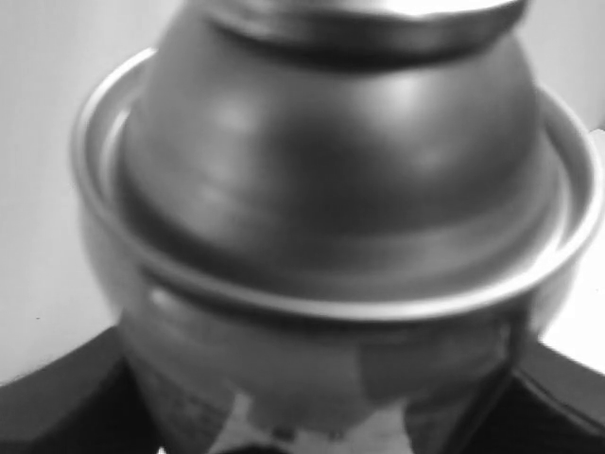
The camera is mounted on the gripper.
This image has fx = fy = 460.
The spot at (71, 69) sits 0.376 m from the camera.
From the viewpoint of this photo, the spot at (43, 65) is 0.366 m away.
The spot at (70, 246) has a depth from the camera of 0.468 m.
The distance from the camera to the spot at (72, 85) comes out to 0.382 m.
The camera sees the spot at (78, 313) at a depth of 0.519 m.
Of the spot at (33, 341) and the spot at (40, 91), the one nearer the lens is the spot at (40, 91).
